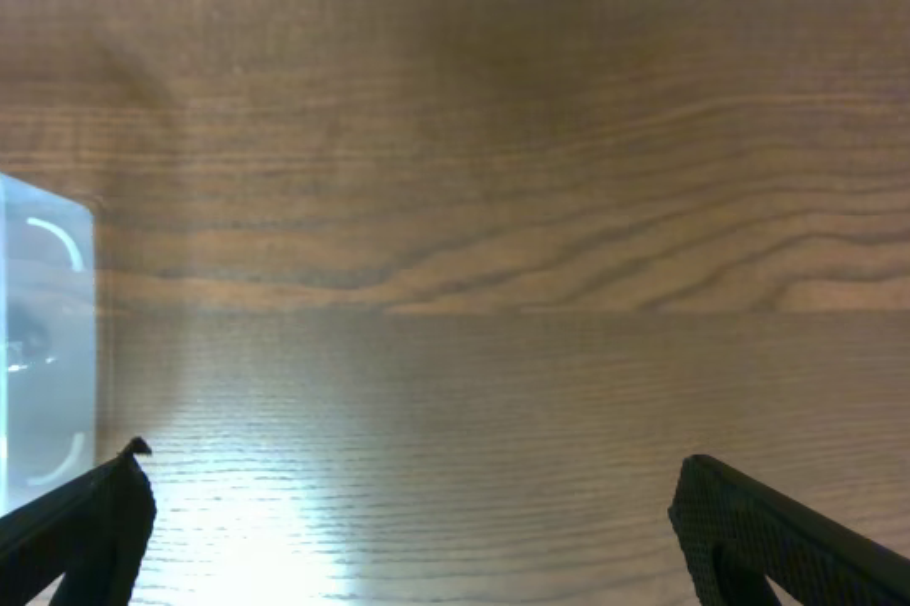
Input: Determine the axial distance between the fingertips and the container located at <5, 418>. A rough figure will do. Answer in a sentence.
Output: Along the tool axis, the container located at <5, 418> sits beyond the tool tip by 10 centimetres.
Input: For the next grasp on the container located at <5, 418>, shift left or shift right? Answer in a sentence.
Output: The lateral correction needed for the container located at <5, 418> is to the left.
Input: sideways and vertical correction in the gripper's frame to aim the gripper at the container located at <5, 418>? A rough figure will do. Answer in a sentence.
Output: The in-plane displacement from the gripper axis to the container located at <5, 418> amounts to 15 centimetres left and 6 centimetres down.
